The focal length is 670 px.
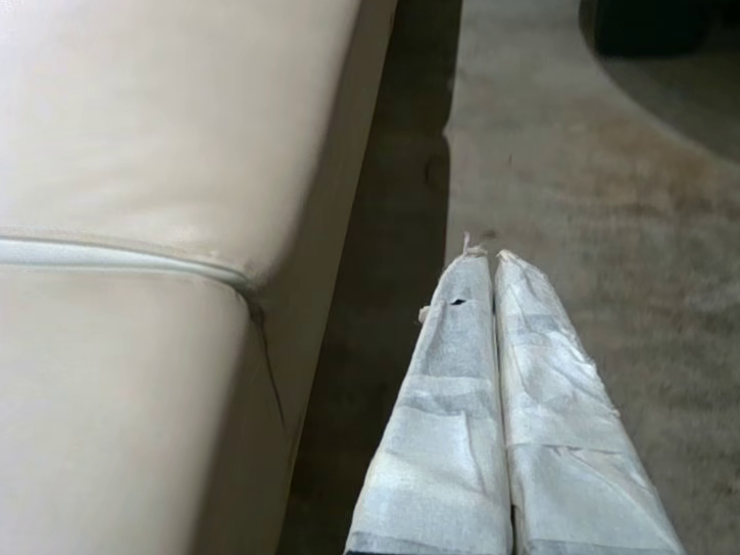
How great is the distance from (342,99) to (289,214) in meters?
0.19

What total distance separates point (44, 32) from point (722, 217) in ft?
3.25

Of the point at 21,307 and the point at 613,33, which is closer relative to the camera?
the point at 21,307

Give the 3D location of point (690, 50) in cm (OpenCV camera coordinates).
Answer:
(68.8, -48.8, 139.2)

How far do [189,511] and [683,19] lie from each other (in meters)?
1.38

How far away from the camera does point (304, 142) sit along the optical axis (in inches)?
20.72

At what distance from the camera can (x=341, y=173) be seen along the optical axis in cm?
68.5

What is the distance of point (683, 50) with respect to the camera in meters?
1.39

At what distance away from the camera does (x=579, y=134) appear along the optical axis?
1.23 metres

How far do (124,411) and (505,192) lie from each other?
2.860ft

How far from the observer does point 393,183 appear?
113.7 cm

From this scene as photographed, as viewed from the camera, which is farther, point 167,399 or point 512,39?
point 512,39

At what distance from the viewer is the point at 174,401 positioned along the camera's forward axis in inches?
14.23

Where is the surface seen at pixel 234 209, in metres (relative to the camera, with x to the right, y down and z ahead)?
(-0.092, -0.046, 0.468)

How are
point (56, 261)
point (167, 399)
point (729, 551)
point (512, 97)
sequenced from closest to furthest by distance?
1. point (167, 399)
2. point (56, 261)
3. point (729, 551)
4. point (512, 97)

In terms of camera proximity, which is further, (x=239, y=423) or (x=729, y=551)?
(x=729, y=551)

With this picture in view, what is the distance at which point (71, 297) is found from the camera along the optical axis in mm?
411

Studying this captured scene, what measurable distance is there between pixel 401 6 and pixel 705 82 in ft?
2.24

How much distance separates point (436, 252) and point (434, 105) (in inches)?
15.48

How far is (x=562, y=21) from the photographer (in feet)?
4.94

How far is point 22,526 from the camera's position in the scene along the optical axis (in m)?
0.31

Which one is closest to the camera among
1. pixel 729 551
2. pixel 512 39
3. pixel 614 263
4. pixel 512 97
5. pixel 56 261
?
pixel 56 261

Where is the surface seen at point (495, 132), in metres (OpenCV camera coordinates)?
(0.233, -0.267, 1.227)
